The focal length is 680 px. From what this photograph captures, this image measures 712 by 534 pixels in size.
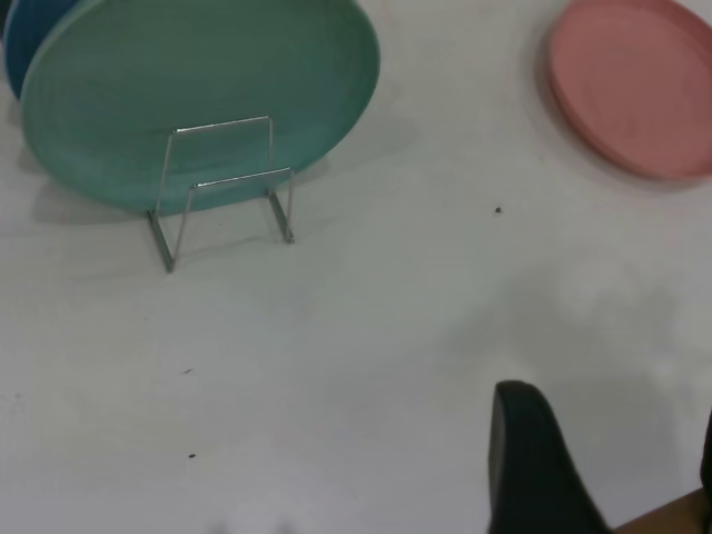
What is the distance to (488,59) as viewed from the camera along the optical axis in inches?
19.62

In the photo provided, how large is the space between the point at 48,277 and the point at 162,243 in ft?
0.20

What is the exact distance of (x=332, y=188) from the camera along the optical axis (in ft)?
1.38

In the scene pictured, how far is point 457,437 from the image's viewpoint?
38.2 cm

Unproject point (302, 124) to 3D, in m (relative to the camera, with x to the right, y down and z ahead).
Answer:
(-0.033, -0.080, 0.361)

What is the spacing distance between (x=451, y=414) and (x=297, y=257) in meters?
0.13

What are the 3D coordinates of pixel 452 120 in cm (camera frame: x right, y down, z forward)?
(6.0, -10.6, 46.7)

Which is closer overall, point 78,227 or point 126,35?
point 126,35

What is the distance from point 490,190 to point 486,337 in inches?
4.07

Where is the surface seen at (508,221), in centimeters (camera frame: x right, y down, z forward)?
(9.5, -3.5, 44.9)

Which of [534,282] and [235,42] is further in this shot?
[534,282]

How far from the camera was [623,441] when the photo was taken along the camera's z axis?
1.343ft

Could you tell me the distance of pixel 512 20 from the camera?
0.52 metres

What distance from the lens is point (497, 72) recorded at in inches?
19.51

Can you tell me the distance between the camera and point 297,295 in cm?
38.7

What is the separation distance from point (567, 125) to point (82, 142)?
0.34 m

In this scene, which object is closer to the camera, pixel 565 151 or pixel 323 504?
pixel 323 504

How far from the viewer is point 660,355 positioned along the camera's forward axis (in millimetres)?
441

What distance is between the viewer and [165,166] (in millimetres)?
340

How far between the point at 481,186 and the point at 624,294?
0.12 meters

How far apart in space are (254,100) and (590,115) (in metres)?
0.28
